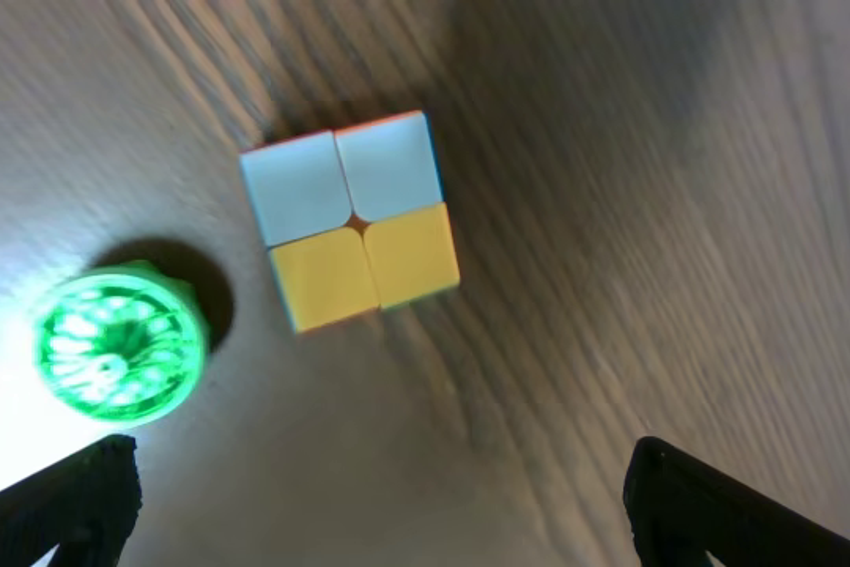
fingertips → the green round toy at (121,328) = 10 cm
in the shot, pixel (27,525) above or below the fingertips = below
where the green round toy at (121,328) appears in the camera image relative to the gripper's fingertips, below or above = above
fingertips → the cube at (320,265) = 6 cm
